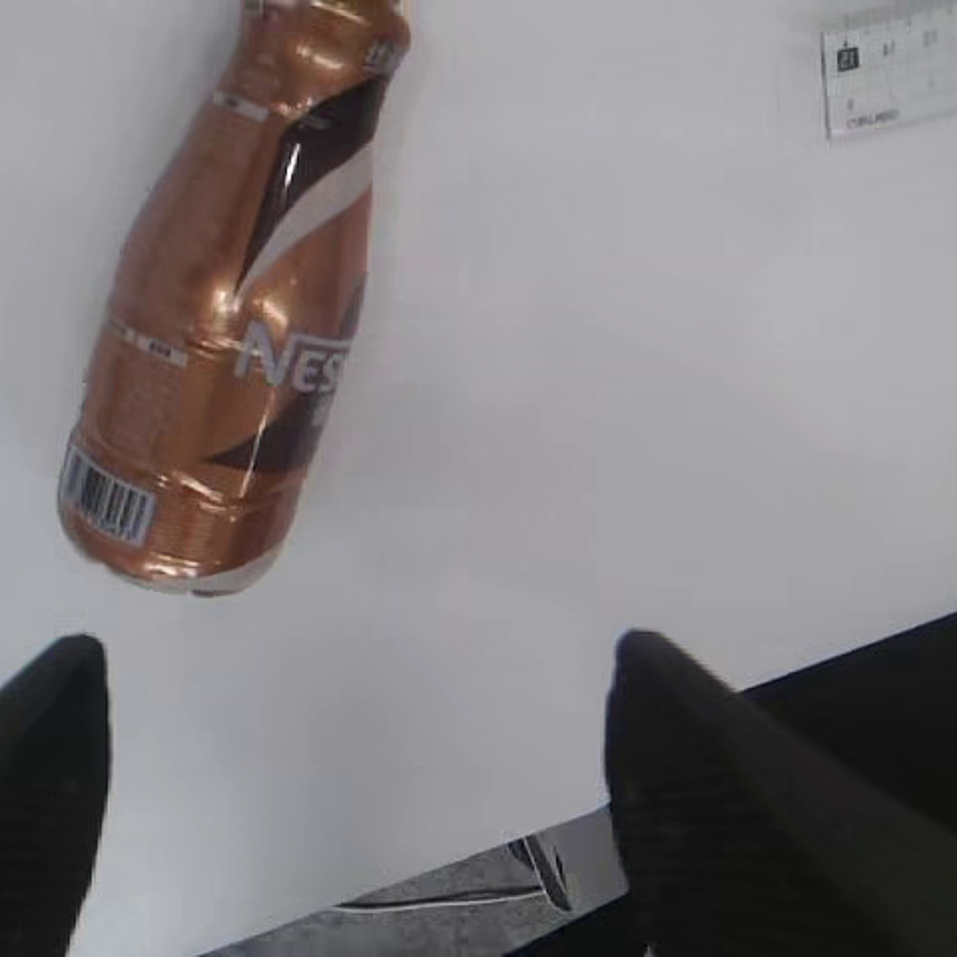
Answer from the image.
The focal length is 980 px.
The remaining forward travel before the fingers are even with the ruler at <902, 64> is 16.7 centimetres.
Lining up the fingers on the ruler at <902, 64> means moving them 13.7 centimetres to the right and 7.3 centimetres up.
